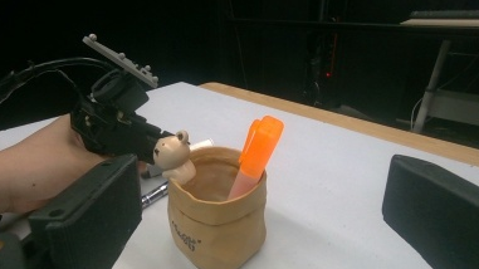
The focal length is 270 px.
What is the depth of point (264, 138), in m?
0.17
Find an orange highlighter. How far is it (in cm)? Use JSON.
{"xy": [254, 153], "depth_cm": 17.7}
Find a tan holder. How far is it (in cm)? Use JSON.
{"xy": [216, 220], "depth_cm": 18.0}
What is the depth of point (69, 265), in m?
0.06
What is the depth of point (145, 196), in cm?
28.9
